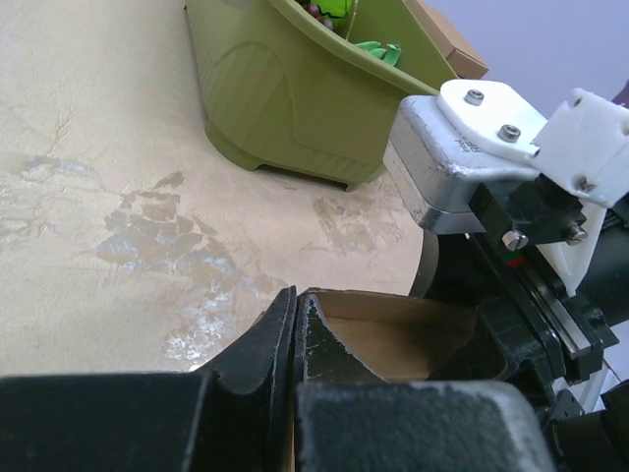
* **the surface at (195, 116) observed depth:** 41 centimeters
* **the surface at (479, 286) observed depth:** 19 centimeters
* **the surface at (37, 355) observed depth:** 22 centimeters
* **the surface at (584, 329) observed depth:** 12 centimeters
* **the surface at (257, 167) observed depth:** 42 centimeters
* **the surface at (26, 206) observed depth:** 26 centimeters
